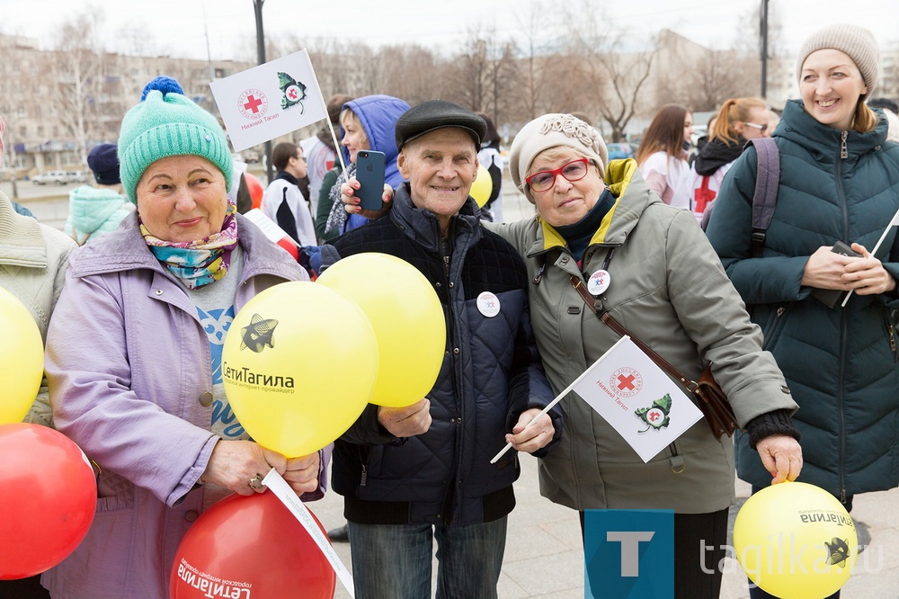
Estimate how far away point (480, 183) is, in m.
5.754
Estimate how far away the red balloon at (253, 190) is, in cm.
829.7
